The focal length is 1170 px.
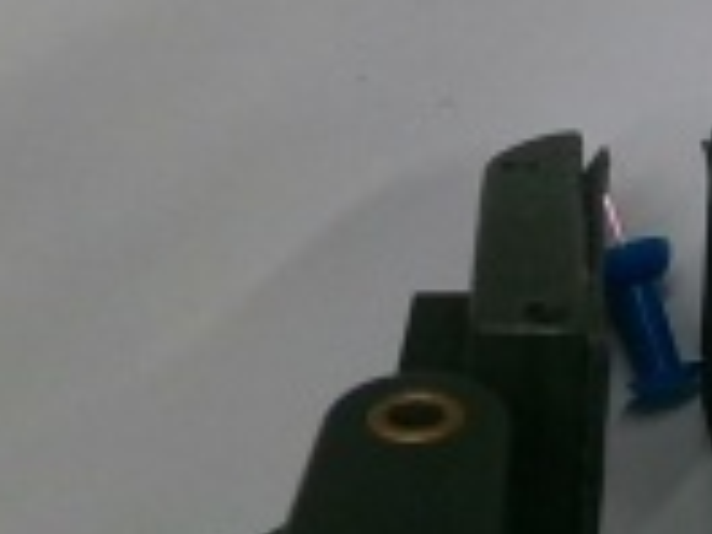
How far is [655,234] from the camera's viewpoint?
0.100 metres

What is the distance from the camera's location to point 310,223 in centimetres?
11.7

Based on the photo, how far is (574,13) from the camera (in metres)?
0.122

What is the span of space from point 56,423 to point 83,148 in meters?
0.028

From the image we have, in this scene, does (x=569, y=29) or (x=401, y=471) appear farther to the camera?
(x=569, y=29)

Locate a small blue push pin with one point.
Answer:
(639, 326)

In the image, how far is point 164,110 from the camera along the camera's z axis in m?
0.124

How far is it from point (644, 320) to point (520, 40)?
41 mm

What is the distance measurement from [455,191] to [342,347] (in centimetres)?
1.9

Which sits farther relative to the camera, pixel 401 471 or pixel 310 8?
pixel 310 8

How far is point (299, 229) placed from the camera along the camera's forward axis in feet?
0.382

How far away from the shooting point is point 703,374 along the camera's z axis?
91mm

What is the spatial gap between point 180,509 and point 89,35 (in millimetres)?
53

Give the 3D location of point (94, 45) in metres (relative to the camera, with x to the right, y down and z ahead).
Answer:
(-0.027, -0.024, 0.128)

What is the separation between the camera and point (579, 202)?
0.083 metres

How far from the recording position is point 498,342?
2.73 inches

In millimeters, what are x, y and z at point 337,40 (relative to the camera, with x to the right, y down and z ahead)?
(-2, -24, 125)
